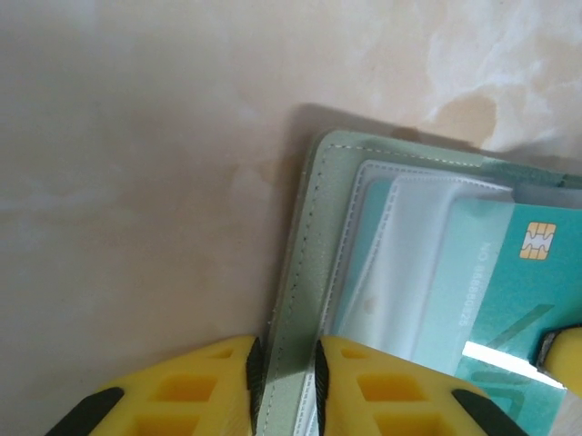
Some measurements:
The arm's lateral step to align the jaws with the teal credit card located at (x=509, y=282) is 7cm right.
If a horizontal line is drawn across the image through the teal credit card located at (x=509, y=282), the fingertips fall below it.
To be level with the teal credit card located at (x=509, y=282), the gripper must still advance 2cm.
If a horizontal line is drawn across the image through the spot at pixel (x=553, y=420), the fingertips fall above it.
